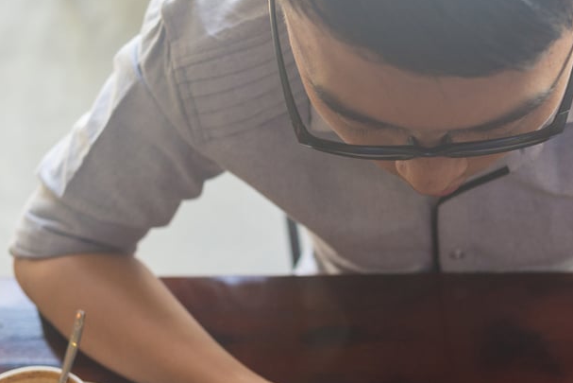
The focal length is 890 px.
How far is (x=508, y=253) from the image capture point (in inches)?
42.1

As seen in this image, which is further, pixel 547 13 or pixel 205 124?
pixel 205 124

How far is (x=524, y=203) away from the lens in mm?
1000

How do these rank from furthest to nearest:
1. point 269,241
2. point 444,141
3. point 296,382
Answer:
point 269,241, point 296,382, point 444,141

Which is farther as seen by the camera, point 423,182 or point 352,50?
point 423,182

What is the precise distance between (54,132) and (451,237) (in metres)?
1.84

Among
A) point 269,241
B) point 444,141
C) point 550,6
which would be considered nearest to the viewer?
point 550,6

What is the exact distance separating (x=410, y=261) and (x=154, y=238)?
1.37 m

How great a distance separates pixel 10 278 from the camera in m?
1.08

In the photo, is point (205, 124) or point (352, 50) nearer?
point (352, 50)

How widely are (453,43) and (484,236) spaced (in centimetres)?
49

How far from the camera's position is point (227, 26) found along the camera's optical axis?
91cm

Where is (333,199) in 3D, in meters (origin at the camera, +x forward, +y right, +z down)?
(1.02, 0.05, 0.01)

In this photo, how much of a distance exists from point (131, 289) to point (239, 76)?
0.27 m

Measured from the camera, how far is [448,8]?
573 millimetres

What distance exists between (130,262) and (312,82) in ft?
1.36

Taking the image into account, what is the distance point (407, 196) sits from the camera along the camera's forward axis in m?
0.99

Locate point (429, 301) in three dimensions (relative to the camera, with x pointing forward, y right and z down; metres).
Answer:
(0.96, 0.16, 0.12)

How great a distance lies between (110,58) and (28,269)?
73.8 inches

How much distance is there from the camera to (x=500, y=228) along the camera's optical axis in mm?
1032

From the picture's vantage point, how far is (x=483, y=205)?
1003 mm

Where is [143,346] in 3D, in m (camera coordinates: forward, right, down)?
(0.94, -0.15, 0.16)

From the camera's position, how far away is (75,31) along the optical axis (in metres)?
2.96
